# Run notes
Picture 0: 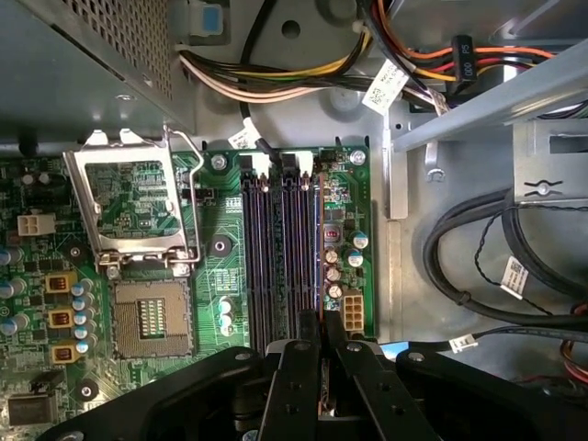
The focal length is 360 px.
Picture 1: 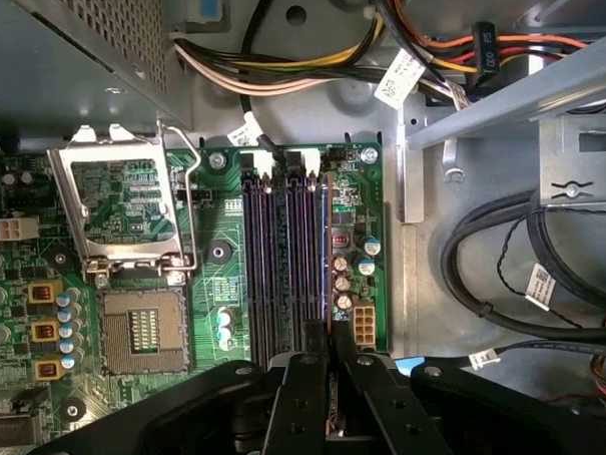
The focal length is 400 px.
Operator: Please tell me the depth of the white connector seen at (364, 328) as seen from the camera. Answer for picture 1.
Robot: 18.5 cm
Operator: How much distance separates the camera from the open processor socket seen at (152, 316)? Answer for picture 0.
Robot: 19.0 cm
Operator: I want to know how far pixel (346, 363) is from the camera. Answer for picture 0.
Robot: 10.7 cm
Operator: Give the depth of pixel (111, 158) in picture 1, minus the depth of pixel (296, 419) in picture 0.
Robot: 8.5 cm
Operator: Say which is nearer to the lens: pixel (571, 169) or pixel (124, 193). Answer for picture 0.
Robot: pixel (571, 169)
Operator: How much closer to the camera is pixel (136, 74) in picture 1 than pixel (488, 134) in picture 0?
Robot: 6.4 cm
